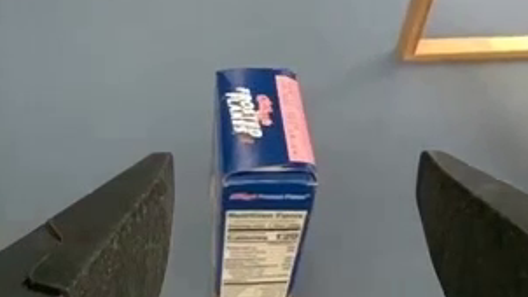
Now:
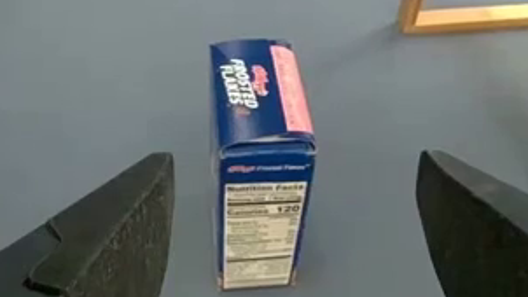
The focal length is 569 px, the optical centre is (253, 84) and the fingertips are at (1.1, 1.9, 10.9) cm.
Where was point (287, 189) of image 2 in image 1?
[287, 217]
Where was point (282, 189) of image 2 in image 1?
[282, 217]
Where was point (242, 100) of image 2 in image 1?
[246, 129]
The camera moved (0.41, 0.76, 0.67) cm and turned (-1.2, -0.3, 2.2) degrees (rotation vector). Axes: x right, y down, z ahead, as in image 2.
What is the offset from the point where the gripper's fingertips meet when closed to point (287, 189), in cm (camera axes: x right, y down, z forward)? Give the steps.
Match in image 1: (287, 217)
Lens distortion: small
With the camera's turn undone = (287, 217) rotated by (1.2, 0.3, -2.2) degrees = (295, 203)
Shift in y = 203 - 189 = 14 px
Pixels from centre = 203 - 84 = 119 px
Depth = (focal length * move down - pixels from centre * move ahead) / shift = (569 * 0.76 - 119 * 0.67) / 14 = (432.44 - 79.73) / 14 = 352.71 / 14 = 25.2 cm
Right of the camera = (x - centre x) * depth / focal length = (287 - 253) * 25.2 / 569 = 1.5 cm
Down from the camera = (y - centre y) * depth / focal length = (189 - 84) * 25.2 / 569 = 4.7 cm
Offset = (right, down, depth) - fingertips = (1.5, 4.7, 25.2) - (1.1, 1.9, 10.9) = (0.4, 2.8, 14.3) cm
Would the fingertips close on that exact spot? no
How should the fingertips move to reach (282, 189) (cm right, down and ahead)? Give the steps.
Match in image 1: (282, 217)
Lens distortion: small
With the camera's turn undone = (282, 217) rotated by (1.2, 0.3, -2.2) degrees = (290, 203)
Shift in y = 203 - 189 = 14 px
Pixels from centre = 203 - 84 = 119 px
Depth = (focal length * move down - pixels from centre * move ahead) / shift = (569 * 0.76 - 119 * 0.67) / 14 = (432.44 - 79.73) / 14 = 352.71 / 14 = 25.2 cm
Right of the camera = (x - centre x) * depth / focal length = (282 - 253) * 25.2 / 569 = 1.3 cm
Down from the camera = (y - centre y) * depth / focal length = (189 - 84) * 25.2 / 569 = 4.7 cm
Offset = (right, down, depth) - fingertips = (1.3, 4.7, 25.2) - (1.1, 1.9, 10.9) = (0.2, 2.8, 14.3) cm
Would the fingertips close on that exact spot? no
